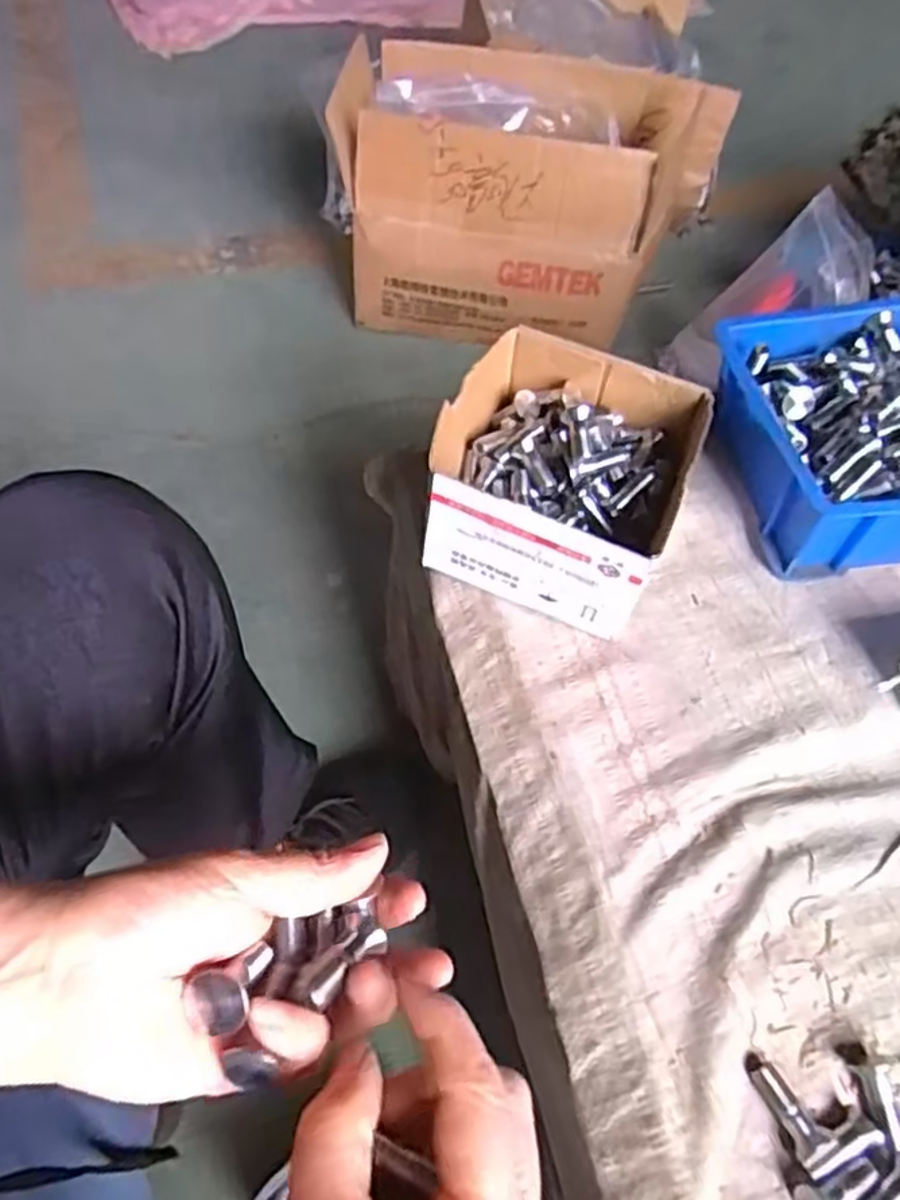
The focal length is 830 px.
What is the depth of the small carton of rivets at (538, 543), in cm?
50.5
